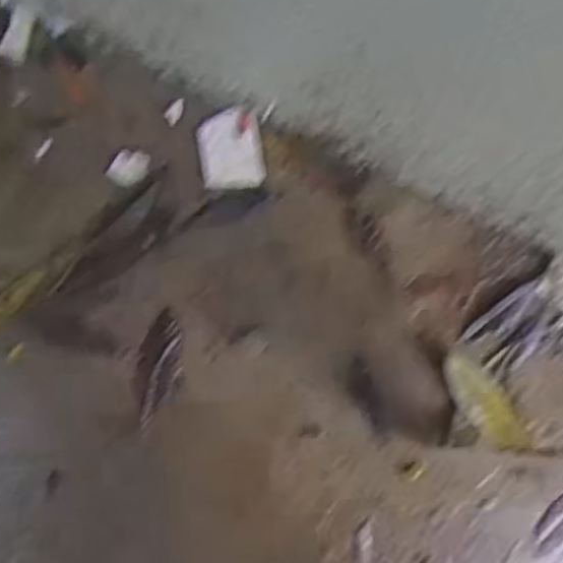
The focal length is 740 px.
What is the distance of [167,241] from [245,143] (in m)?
0.122

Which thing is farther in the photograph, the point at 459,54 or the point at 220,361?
the point at 220,361

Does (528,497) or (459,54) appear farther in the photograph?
(528,497)

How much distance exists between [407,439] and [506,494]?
113 millimetres

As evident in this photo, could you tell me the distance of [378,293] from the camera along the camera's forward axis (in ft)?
2.391

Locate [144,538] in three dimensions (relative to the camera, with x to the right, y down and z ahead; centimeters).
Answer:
(-12.6, 23.7, 68.4)

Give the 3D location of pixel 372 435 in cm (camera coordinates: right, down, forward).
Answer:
(8.9, 15.1, 72.9)

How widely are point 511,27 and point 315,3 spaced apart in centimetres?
17.2

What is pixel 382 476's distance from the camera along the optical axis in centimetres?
72.6

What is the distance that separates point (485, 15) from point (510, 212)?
0.176 m

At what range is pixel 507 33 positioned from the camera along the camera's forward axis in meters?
0.644

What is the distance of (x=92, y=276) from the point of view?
28.80 inches

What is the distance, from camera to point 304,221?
728mm

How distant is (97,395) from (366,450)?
267 mm

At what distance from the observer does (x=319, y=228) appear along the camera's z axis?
28.74 inches

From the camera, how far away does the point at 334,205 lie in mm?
730

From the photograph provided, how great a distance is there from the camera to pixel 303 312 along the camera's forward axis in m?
0.727

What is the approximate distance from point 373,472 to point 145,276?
0.964 feet

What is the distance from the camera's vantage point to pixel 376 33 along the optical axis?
25.86 inches

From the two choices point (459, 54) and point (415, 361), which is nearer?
point (459, 54)

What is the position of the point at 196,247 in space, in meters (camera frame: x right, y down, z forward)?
(-0.083, -0.033, 0.727)
